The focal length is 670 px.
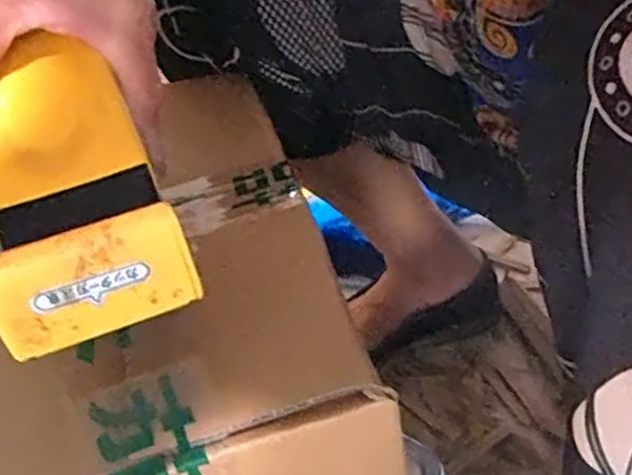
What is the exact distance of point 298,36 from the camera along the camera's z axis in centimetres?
42.0

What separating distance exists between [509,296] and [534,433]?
5.55 inches

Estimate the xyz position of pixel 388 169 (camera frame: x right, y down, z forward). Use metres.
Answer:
(0.059, -0.055, 0.549)

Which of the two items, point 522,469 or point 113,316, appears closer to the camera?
point 113,316

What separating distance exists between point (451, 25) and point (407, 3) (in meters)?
0.124

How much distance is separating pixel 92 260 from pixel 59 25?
94 mm

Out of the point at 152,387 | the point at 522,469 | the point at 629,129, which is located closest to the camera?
the point at 629,129

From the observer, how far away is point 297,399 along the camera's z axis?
228 millimetres

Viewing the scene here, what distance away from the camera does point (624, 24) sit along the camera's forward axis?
155mm

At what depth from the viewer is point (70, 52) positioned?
25.2 cm

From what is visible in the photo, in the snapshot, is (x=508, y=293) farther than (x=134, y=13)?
Yes

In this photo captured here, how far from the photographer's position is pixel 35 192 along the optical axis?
0.227m

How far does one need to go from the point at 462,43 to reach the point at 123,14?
0.155 metres

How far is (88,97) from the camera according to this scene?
0.246m

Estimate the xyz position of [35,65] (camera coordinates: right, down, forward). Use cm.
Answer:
(-10.3, -6.3, 24.8)

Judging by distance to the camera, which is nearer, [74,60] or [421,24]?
[74,60]

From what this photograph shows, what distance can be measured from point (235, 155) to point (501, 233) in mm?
468

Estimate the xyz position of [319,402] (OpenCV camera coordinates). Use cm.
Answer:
(0.1, 5.7, 22.9)

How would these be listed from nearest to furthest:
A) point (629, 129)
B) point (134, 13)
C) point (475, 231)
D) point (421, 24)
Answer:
point (629, 129) < point (134, 13) < point (421, 24) < point (475, 231)

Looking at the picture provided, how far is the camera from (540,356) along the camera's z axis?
23.97 inches

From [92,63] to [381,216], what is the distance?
1.106 ft

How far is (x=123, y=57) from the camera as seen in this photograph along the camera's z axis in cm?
25.6

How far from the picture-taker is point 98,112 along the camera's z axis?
0.795 ft
